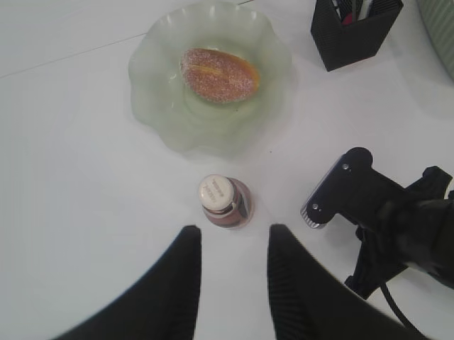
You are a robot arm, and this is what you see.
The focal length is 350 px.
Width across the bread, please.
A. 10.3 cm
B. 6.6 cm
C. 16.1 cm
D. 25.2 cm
B. 6.6 cm

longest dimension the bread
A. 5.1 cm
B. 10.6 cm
B. 10.6 cm

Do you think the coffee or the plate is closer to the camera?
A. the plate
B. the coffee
B. the coffee

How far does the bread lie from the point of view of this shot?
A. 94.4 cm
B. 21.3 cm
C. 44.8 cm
C. 44.8 cm

